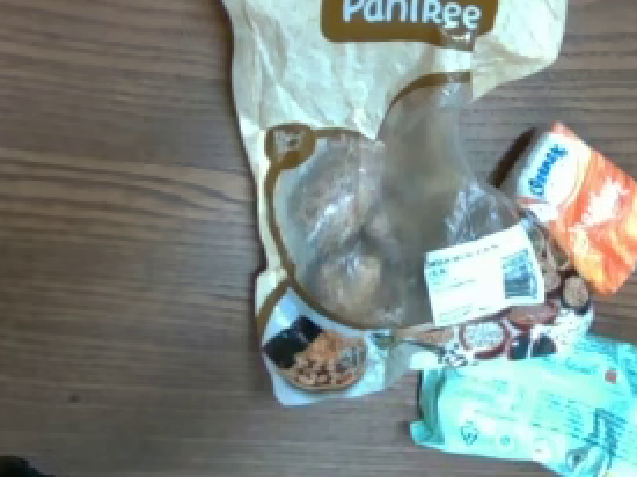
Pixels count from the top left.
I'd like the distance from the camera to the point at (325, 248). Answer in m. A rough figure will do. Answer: 0.32 m.
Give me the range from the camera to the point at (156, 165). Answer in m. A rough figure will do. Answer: 0.34 m.
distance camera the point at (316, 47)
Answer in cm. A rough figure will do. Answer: 30 cm.
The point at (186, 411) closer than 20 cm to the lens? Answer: No.
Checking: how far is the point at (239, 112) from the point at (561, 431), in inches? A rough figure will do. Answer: 8 in.
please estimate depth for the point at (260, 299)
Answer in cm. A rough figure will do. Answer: 33 cm.
